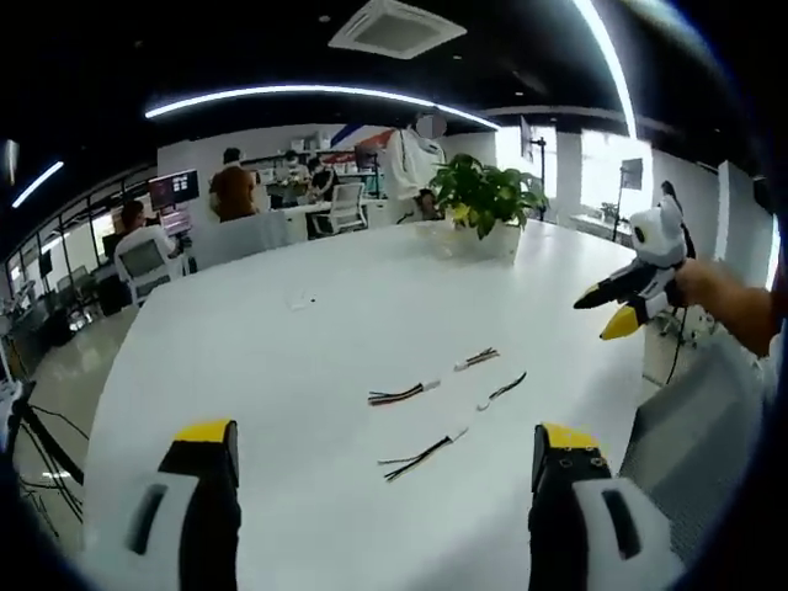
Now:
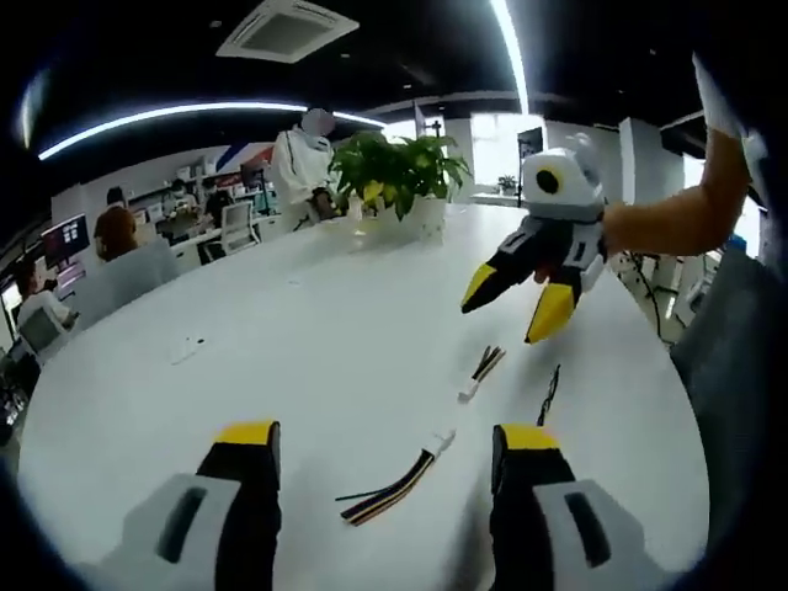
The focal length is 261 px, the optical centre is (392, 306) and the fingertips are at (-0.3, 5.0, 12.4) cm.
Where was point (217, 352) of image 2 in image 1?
[325, 310]
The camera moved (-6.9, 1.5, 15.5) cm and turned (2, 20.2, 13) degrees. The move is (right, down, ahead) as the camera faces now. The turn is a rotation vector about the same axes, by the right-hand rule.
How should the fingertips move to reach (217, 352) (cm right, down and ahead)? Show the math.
Match in image 1: (325, 310)
Lens distortion: too large to triangulate
Estimated depth ≈ 26.8 cm
Right of the camera ≈ -21.8 cm
Down from the camera ≈ 5.8 cm
Offset = (right, down, depth) - fingertips = (-21.8, 5.8, 26.8) - (-0.3, 5.0, 12.4) = (-21.5, 0.8, 14.4) cm
Between the fingers? no
